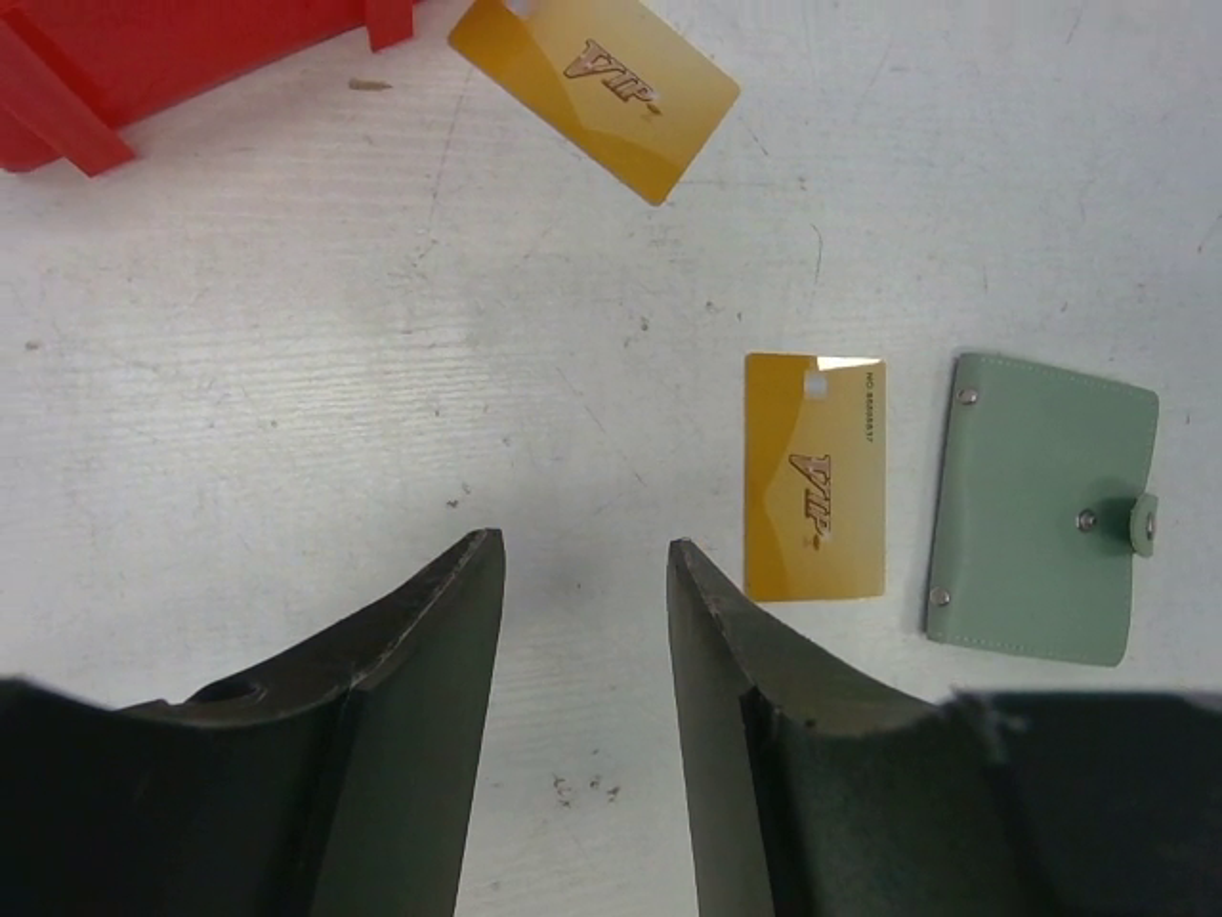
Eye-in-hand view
### The gold credit card located at (816, 409) — how long is it, in millimetres?
84mm.

### Which one's nearer, the card holder located at (1045, 507) or the red plastic bin located at (90, 67)?
The red plastic bin.

### Is the card holder located at (1045, 507) small enough across to fit a 50mm opening? Reply YES or NO.
NO.

